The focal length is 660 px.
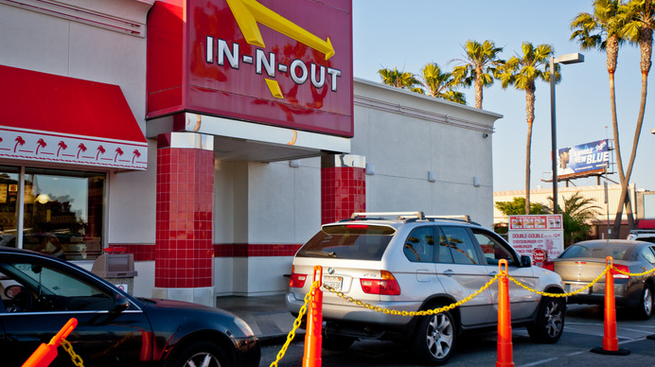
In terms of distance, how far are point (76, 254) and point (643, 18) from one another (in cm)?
2868

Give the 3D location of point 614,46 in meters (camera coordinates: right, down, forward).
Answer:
(13.81, -6.58, 31.63)

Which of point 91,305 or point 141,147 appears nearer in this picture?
point 91,305

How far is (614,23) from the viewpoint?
102 ft

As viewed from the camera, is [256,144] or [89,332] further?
[256,144]

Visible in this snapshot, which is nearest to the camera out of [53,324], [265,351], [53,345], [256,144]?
[53,345]

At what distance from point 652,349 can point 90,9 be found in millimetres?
10626

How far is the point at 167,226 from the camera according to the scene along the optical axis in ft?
37.7

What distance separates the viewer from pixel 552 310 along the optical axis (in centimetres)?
980

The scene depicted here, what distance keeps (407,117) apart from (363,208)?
519 centimetres

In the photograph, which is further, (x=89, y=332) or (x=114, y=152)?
(x=114, y=152)

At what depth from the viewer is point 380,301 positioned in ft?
24.8

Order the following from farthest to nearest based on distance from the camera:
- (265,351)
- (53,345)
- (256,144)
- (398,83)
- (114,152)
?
1. (398,83)
2. (256,144)
3. (114,152)
4. (265,351)
5. (53,345)

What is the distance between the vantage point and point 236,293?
50.1 ft

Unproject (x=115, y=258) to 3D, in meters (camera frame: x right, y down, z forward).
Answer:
(-3.18, 1.13, 10.00)

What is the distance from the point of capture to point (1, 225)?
10.8m

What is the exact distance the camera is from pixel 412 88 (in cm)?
3667

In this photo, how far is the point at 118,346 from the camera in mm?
5402

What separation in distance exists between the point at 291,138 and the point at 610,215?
2064 inches

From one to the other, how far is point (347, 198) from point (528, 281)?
591 centimetres

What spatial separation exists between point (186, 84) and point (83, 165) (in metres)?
2.20

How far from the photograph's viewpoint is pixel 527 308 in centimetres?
928

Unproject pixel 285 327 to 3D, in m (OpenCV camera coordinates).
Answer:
(-0.66, 2.25, 10.35)
